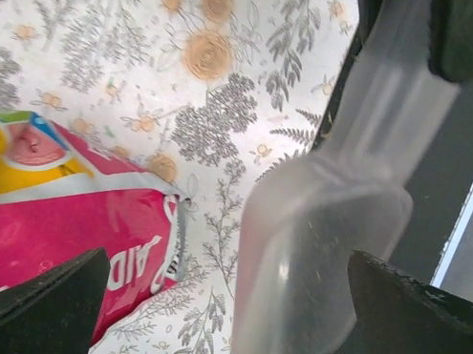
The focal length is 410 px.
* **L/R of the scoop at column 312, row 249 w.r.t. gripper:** right
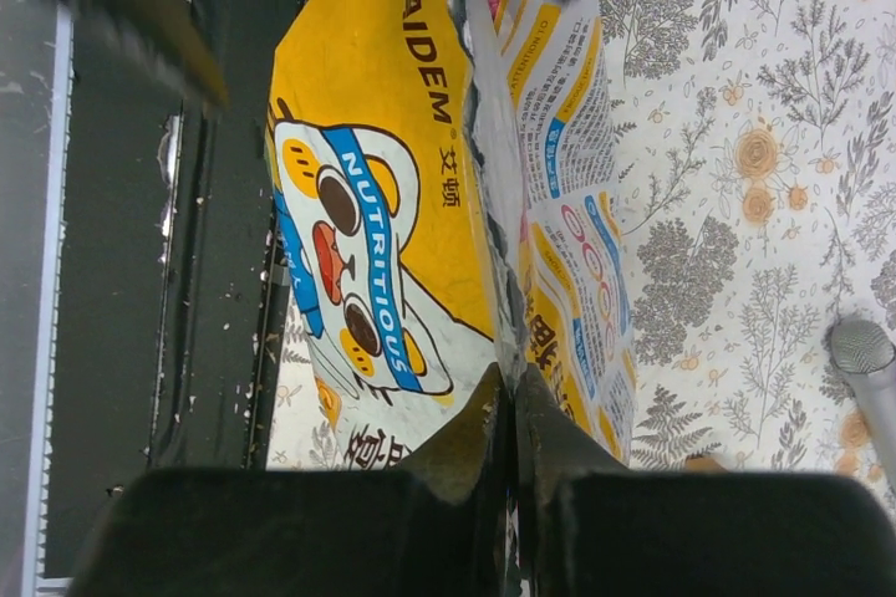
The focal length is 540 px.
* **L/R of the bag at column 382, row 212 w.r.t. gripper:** left
